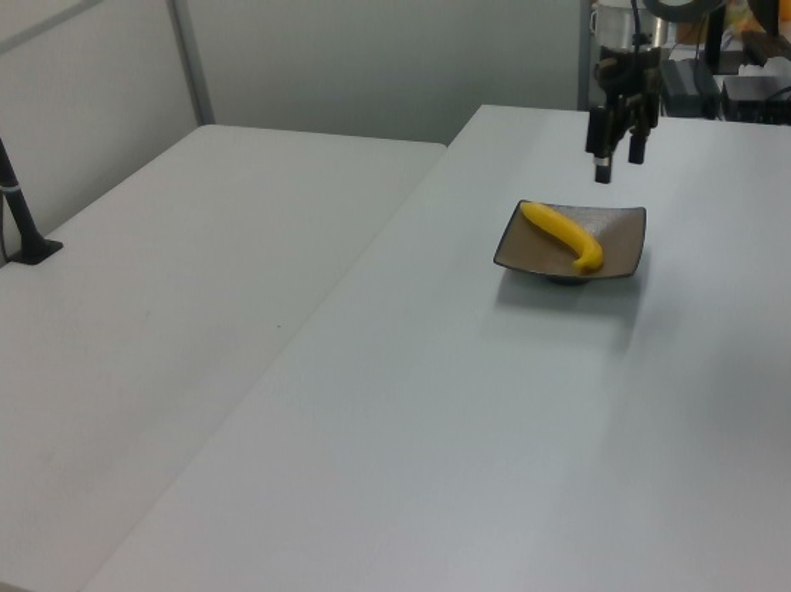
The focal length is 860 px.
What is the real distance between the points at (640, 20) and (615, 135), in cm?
14.3
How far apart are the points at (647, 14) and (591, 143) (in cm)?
16.5
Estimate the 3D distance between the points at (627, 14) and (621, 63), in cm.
5.9
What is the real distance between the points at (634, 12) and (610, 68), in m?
0.076
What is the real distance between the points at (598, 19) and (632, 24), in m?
0.052
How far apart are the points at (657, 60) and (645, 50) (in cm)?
2.2
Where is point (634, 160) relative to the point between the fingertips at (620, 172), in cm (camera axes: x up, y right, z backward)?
2.1, 2.6, -2.8
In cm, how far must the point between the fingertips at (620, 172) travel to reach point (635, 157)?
4.4
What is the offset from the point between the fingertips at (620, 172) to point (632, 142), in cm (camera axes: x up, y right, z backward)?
4.5, 2.1, -1.7
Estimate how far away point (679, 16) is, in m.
0.934
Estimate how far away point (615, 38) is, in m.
1.056
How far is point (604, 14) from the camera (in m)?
1.056
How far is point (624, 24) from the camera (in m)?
1.042
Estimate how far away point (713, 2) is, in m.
0.912
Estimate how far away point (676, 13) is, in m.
0.931
